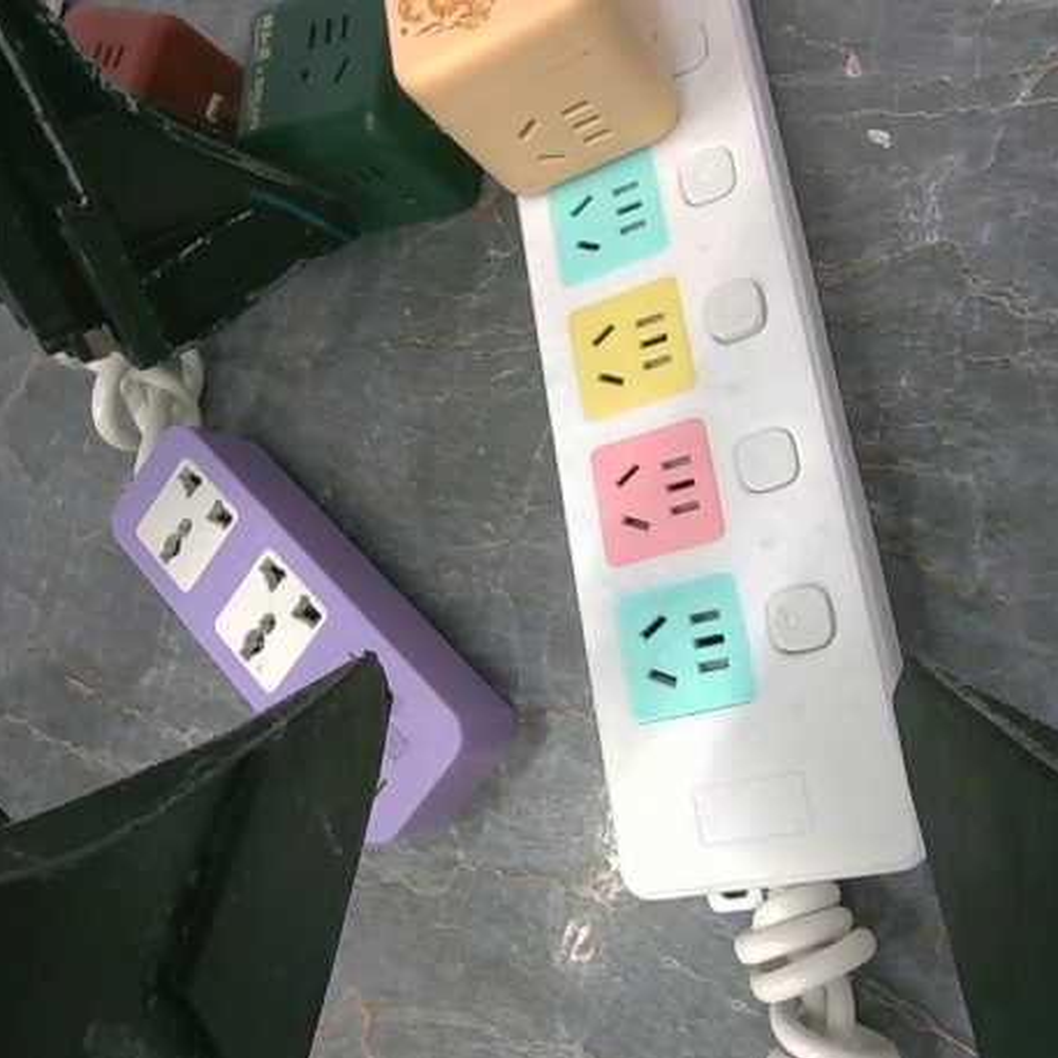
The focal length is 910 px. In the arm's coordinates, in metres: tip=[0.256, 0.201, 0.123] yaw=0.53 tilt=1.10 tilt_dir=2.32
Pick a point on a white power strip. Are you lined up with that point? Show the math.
White power strip: at (741, 647)
Going straight down, the gripper lands at: (773, 698)
Offset right in the image ≈ -0.007 m
Offset up in the image ≈ 0.013 m
Image right, in the arm's axes = (cos(yaw), sin(yaw)) = (cos(0.53), sin(0.53)) = (0.863, 0.506)
Image up, in the arm's axes = (-sin(yaw), cos(yaw)) = (-0.506, 0.863)
Move = offset right × image right + offset up × image up = -0.007 × (0.863, 0.506) + 0.013 × (-0.506, 0.863) = (-0.013, 0.008) m
Target = tip + move = (0.256, 0.201) + (-0.013, 0.008) = (0.243, 0.209) m
Length of the move = √((-0.013)² + 0.008²) = 0.015 m
Lined up (within 0.02 m)? 0.015 < 0.02, so yes
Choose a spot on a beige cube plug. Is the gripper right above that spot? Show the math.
Beige cube plug: at (547, 86)
Going straight down, the gripper lands at: (773, 698)
Offset right in the image ≈ -0.040 m
Offset up in the image ≈ 0.150 m
Image right, in the arm's axes = (cos(yaw), sin(yaw)) = (cos(0.53), sin(0.53)) = (0.863, 0.506)
Image up, in the arm's axes = (-sin(yaw), cos(yaw)) = (-0.506, 0.863)
Move = offset right × image right + offset up × image up = -0.040 × (0.863, 0.506) + 0.150 × (-0.506, 0.863) = (-0.110, 0.109) m
Target = tip + move = (0.256, 0.201) + (-0.110, 0.109) = (0.146, 0.310) m
Length of the move = √((-0.110)² + 0.109²) = 0.155 m
Lined up (within 0.02 m)? 0.155 ≥ 0.02, so no
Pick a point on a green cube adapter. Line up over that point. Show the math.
Green cube adapter: at (325, 109)
Going straight down, the gripper lands at: (773, 698)
Offset right in the image ≈ -0.124 m
Offset up in the image ≈ 0.177 m
Image right, in the arm's axes = (cos(yaw), sin(yaw)) = (cos(0.53), sin(0.53)) = (0.863, 0.506)
Image up, in the arm's axes = (-sin(yaw), cos(yaw)) = (-0.506, 0.863)
Move = offset right × image right + offset up × image up = -0.124 × (0.863, 0.506) + 0.177 × (-0.506, 0.863) = (-0.197, 0.090) m
Target = tip + move = (0.256, 0.201) + (-0.197, 0.090) = (0.059, 0.291) m
Length of the move = √((-0.197)² + 0.090²) = 0.217 m
Lined up before the move (within 0.02 m)? 0.217 ≥ 0.02, so no
